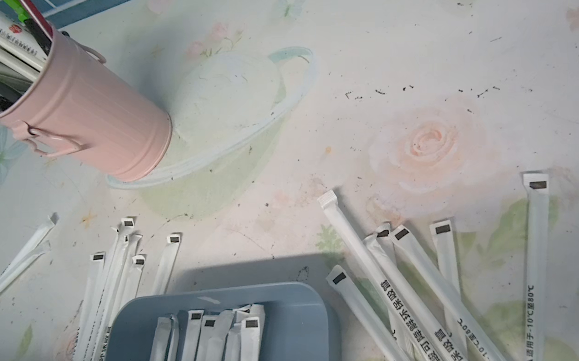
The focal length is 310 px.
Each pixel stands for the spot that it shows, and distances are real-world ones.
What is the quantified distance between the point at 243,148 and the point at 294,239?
0.118m

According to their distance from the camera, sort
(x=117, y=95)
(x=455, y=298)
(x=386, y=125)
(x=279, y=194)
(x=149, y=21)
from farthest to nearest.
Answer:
(x=149, y=21)
(x=117, y=95)
(x=279, y=194)
(x=386, y=125)
(x=455, y=298)

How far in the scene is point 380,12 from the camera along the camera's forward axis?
0.336 m

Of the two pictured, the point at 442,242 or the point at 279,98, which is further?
the point at 279,98

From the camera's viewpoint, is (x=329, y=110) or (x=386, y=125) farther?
(x=329, y=110)

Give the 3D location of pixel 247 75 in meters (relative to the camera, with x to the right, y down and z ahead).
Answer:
(-0.042, -0.109, 0.391)

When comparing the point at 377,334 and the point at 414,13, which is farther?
the point at 414,13

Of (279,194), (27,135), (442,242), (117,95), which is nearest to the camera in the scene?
(442,242)

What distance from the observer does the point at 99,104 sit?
13.60 inches

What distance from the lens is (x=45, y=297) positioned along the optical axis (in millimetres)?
402

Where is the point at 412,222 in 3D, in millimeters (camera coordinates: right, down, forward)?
(96, 31, 229)

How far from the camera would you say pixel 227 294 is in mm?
244

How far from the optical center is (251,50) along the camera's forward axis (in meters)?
0.406

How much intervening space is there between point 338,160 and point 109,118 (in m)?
0.229

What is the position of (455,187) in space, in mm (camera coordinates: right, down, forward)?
(129, 5, 224)

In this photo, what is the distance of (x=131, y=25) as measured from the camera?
1.862 ft

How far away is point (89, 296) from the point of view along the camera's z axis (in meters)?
0.365

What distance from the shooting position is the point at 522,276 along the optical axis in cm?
17.8

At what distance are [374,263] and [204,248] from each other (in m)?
0.174

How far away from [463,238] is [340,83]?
0.615 ft

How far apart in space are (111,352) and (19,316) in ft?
0.713

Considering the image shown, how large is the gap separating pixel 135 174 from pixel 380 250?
0.298 meters

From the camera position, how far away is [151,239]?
1.173 feet
